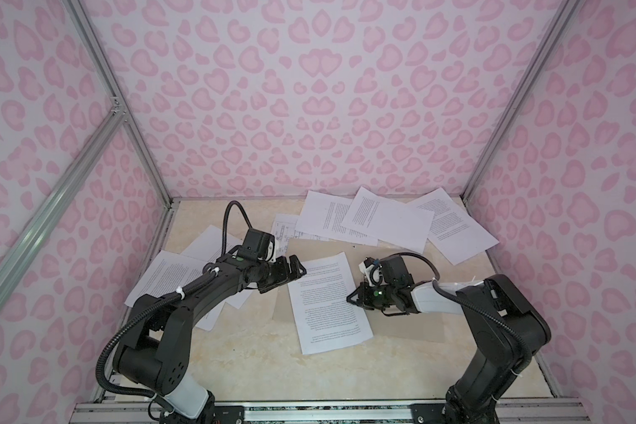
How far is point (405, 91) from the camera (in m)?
0.950
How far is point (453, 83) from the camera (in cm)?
92.7
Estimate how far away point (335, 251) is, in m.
1.061
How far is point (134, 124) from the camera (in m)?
0.997
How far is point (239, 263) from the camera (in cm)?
66.3
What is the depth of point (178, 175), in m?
1.186
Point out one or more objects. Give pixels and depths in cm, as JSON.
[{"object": "text sheet", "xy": [454, 229], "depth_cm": 112.5}, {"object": "diagonal aluminium frame bar", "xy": [98, 136], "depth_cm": 84.2}]
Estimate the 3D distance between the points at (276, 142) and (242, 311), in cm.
56.9
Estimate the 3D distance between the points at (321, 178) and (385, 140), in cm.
27.2
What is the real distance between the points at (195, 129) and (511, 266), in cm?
113.5
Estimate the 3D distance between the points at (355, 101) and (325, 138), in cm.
15.6
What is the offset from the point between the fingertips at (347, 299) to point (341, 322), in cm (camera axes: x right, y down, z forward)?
-2.4, 5.6, -4.4
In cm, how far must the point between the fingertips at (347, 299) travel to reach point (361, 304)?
11.0
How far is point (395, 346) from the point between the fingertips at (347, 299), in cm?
18.4
